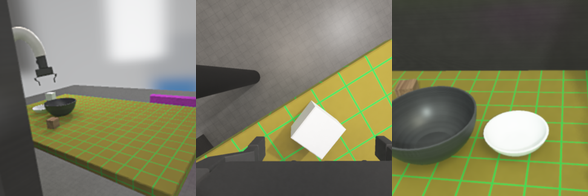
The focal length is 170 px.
i need the depth for the point at (365, 113)
(Unit: millimeters) Roughly is fine. Reply in plain English. Answer: Roughly 250 mm from the viewpoint.
Roughly how far is the block at (316, 130) from the point at (390, 70) in the actual scene in millimeters? Roughly is fine. Reply in plain English. Answer: About 147 mm, straight-line.
Need the closer of the point at (332, 109) and the block at (316, 130) to the camera. Reply in plain English. Answer: Going with the block at (316, 130).
Distance between the point at (332, 109) and the point at (365, 113) please
(Unit: millimeters) Roughly is fine. Reply in plain English. Answer: About 53 mm apart.
Hey, which is nearer the camera, the point at (293, 157) or the point at (210, 131)? Reply in plain English. Answer: The nearer one is the point at (293, 157).
Compare the depth of the point at (223, 21) and the point at (390, 70); which is closer to the camera? Reply in plain English. Answer: It's the point at (390, 70).
